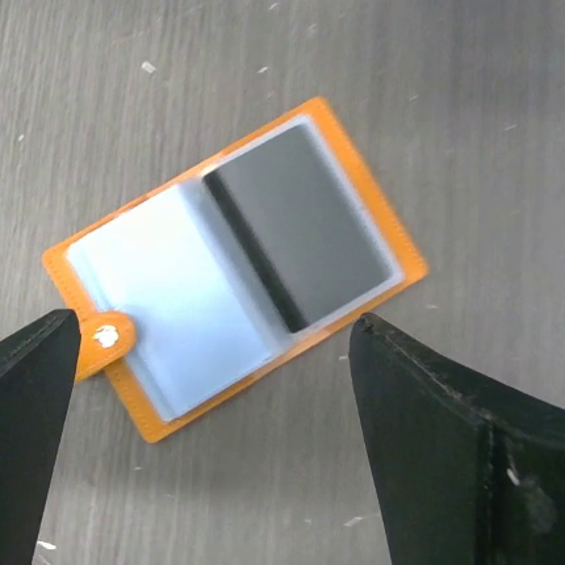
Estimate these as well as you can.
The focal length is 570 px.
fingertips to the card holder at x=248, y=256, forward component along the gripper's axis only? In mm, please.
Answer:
Roughly 90 mm.
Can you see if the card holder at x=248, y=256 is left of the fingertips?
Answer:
No.
